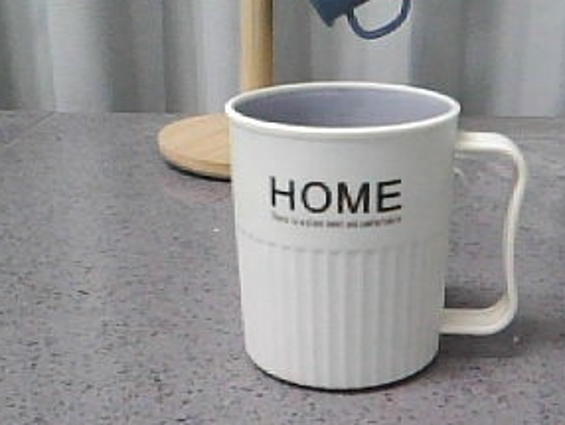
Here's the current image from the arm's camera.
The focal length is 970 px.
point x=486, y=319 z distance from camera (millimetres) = 369
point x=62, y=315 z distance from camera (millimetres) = 413
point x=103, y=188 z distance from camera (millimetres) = 586
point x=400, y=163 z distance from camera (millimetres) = 320
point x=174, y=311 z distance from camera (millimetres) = 414
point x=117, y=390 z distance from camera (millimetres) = 349
